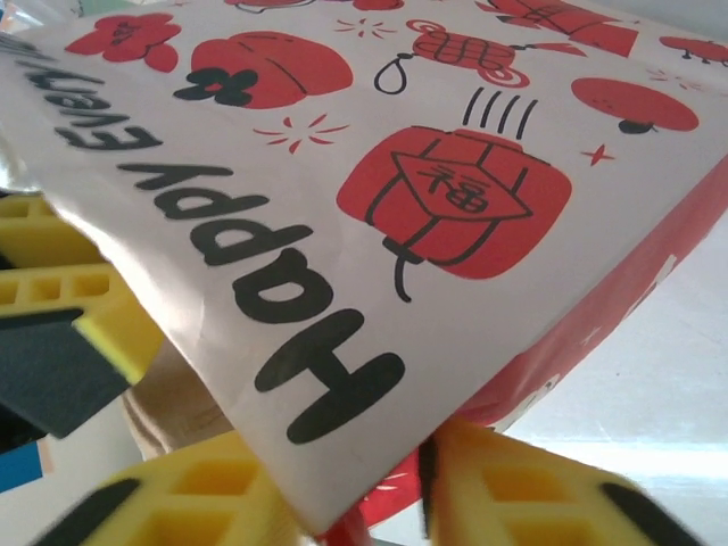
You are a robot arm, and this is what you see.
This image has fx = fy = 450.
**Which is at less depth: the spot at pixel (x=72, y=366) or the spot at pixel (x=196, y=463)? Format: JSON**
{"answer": "spot at pixel (x=196, y=463)"}

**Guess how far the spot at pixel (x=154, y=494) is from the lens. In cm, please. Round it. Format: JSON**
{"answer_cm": 6}

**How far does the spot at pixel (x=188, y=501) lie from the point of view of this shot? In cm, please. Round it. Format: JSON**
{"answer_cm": 6}

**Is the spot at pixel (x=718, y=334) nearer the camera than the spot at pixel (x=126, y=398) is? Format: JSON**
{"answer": false}

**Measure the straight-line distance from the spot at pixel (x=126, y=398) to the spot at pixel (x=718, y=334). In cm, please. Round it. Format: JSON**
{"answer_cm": 29}

